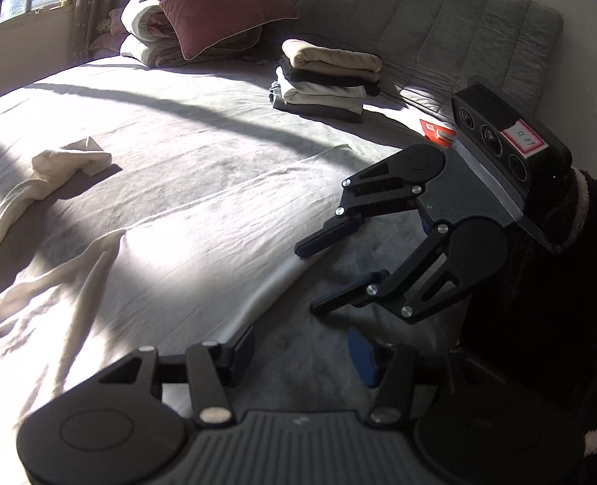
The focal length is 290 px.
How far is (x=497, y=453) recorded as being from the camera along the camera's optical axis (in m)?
0.04

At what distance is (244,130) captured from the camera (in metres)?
0.45

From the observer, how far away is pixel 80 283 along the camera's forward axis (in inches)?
7.02

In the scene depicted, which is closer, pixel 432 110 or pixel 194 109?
pixel 194 109

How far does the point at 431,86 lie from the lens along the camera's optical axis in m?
0.77

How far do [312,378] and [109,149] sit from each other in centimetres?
40.3

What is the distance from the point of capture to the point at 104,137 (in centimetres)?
37.3

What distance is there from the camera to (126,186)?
0.29m

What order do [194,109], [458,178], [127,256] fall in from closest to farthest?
[458,178]
[127,256]
[194,109]

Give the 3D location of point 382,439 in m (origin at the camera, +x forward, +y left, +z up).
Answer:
(0.048, -0.018, -0.040)

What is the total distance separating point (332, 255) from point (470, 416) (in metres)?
0.22

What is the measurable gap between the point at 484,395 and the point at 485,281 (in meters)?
0.12

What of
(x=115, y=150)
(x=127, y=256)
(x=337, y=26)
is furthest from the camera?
(x=337, y=26)

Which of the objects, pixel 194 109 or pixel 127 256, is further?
pixel 194 109

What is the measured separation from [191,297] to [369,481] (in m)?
0.18

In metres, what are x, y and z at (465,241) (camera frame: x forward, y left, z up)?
(0.168, -0.108, 0.002)

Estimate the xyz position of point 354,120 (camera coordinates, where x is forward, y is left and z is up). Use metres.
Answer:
(0.596, -0.123, 0.269)

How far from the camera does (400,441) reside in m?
0.05

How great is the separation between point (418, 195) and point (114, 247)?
0.25m

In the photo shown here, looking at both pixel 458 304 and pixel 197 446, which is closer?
pixel 197 446

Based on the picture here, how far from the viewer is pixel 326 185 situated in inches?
13.97

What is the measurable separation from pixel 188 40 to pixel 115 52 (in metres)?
1.03

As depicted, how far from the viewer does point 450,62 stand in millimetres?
692
